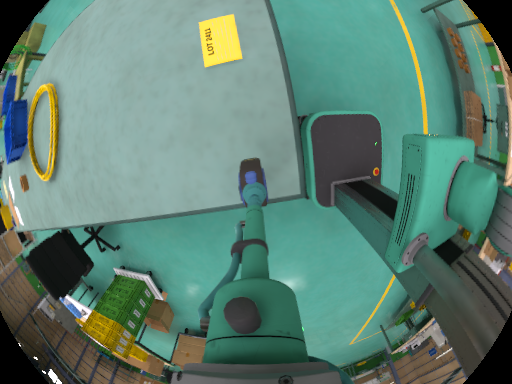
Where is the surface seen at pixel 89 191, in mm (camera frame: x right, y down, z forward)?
(-530, -2, 356)

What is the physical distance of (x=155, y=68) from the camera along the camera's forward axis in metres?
0.26

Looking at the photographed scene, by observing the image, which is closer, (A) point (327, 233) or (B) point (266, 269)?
(B) point (266, 269)

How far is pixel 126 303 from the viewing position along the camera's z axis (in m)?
1.03

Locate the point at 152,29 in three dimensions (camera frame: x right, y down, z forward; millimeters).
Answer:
(-246, -386, 214)

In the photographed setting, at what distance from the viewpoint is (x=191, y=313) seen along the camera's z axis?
174.3cm

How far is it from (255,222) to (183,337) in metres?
2.86

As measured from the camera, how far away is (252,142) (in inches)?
12.66

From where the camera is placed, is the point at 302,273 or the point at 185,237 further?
the point at 302,273

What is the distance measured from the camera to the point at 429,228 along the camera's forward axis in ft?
0.77

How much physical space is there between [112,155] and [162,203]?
0.639 feet

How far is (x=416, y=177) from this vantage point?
22.0cm

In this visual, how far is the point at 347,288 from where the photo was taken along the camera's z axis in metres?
1.56

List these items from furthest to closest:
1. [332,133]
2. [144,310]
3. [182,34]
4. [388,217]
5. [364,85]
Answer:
[144,310] → [364,85] → [332,133] → [388,217] → [182,34]

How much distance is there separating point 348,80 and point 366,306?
2.88 metres

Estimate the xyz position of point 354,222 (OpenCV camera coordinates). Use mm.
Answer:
(428, 133, 647)

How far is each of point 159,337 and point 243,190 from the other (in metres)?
4.39

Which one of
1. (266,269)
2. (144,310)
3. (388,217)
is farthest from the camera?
(144,310)

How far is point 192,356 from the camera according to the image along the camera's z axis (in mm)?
1432

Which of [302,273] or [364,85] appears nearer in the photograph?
[364,85]

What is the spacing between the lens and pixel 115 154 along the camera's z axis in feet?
1.06

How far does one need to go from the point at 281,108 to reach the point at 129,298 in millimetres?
1910

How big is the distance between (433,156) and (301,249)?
4.156 ft
